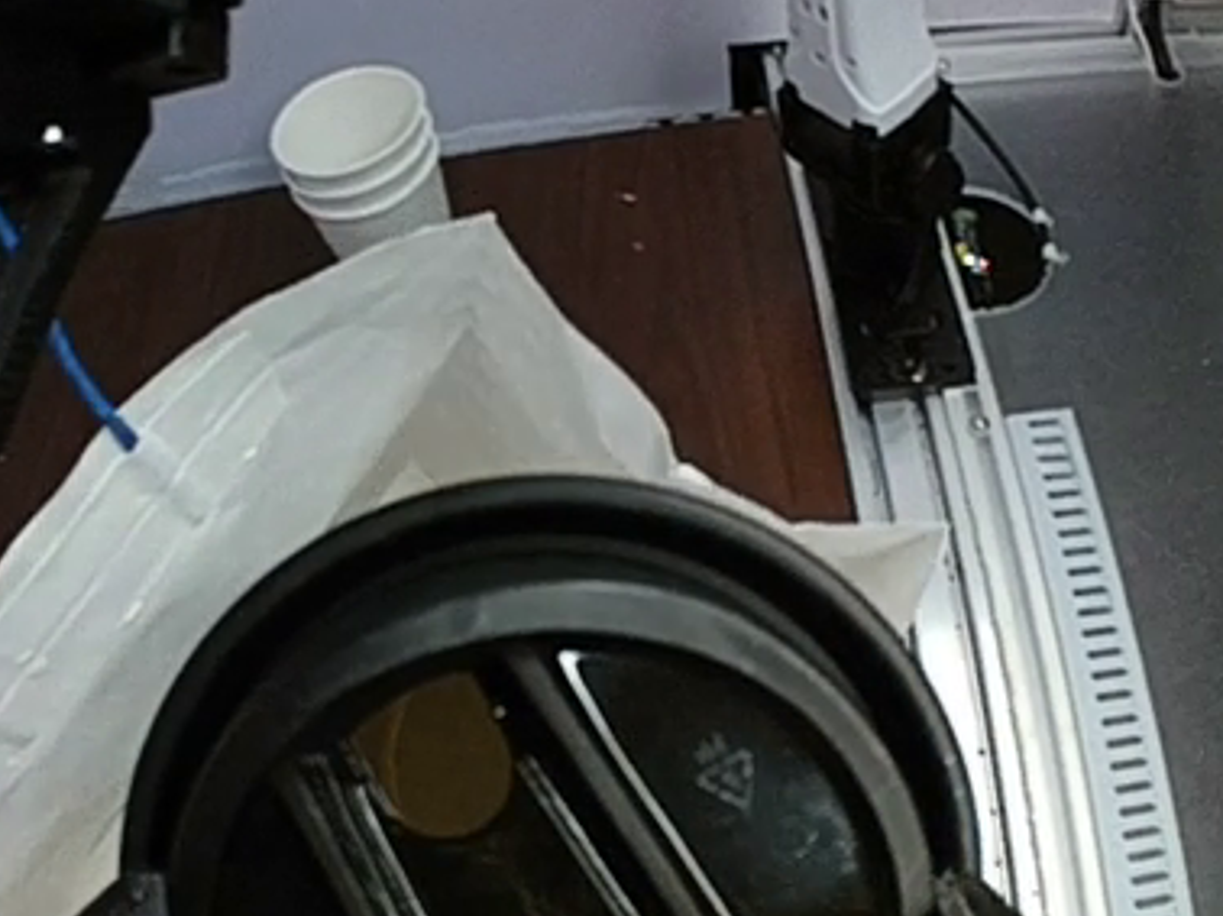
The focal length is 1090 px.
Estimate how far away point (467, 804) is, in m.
0.089
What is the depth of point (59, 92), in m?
0.186
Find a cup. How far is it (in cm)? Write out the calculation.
Location: (354, 140)
Opposite edges: (287, 183), (433, 132)
Apparent span = √((433 − 287)² + (183 − 132)²) = 155 px
Physical span ≈ 8.3 cm
Distance from the camera = focal length × physical span / apparent span = 1090 × 8.3 / 155 = 58.4 cm
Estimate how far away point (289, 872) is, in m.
0.087
